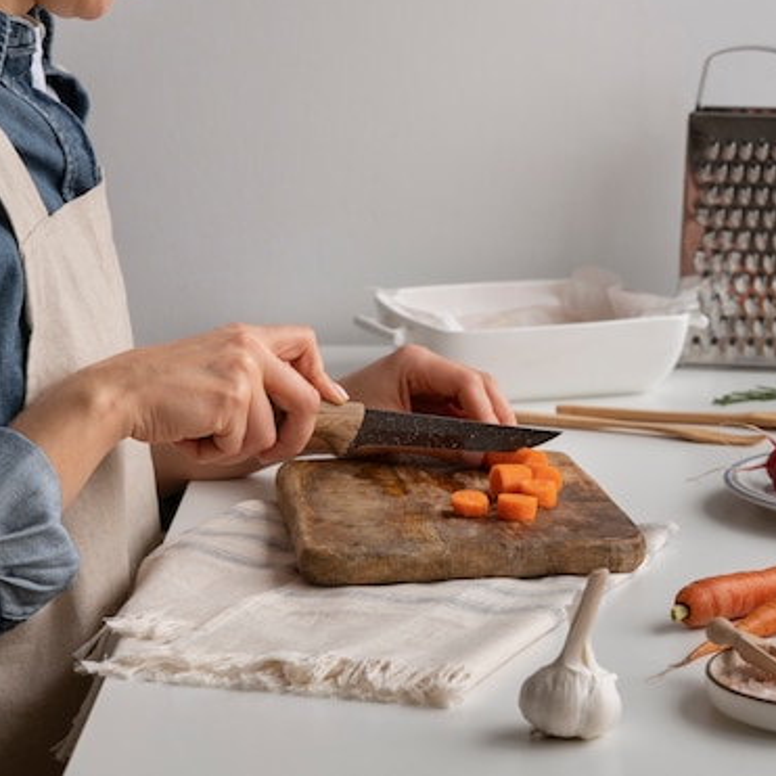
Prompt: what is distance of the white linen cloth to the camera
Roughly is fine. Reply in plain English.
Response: Roughly 1.6 m.

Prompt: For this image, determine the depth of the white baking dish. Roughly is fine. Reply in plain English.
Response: Depth: 2.3 m.

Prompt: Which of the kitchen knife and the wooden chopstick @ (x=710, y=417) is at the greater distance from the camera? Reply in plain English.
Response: Probably the wooden chopstick.

